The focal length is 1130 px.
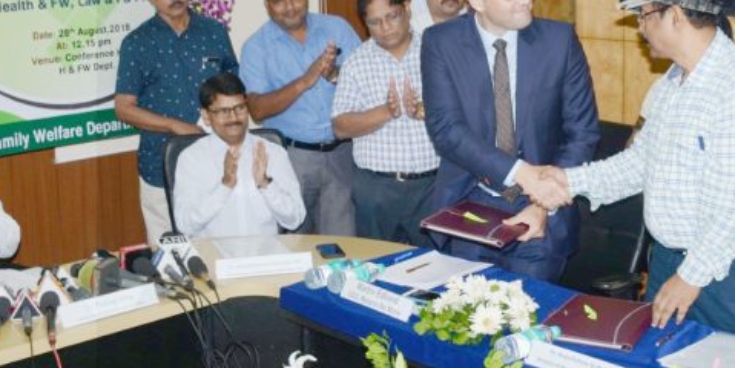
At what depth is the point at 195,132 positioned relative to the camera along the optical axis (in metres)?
4.98

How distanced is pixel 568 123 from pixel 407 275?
83cm

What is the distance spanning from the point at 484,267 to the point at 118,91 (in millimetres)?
2364

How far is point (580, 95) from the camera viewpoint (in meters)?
3.83

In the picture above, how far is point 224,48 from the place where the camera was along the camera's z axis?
17.7 ft

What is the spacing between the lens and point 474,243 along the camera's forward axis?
12.6ft

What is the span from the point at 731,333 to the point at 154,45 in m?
3.12

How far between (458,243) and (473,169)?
0.35 metres

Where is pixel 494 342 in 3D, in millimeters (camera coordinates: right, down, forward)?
(323, 403, 2851)

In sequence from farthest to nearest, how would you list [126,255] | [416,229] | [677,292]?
1. [416,229]
2. [126,255]
3. [677,292]

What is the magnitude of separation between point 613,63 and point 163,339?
3120 mm

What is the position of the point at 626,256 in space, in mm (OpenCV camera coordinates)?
(941, 265, 4049)

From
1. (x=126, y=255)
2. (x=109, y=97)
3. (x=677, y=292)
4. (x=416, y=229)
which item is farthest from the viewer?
(x=109, y=97)

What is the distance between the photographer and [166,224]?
5.42 m

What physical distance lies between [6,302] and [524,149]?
169 cm

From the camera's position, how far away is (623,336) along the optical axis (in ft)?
9.45

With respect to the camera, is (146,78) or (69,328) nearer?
(69,328)

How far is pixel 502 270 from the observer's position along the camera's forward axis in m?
3.56

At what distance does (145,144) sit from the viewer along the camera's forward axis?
5321 mm

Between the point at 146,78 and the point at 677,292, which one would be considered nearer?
the point at 677,292

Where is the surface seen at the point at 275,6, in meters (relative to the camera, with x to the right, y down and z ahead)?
(-0.42, -0.81, 5.21)

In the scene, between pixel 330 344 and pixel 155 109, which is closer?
pixel 330 344

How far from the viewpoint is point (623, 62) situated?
578 centimetres
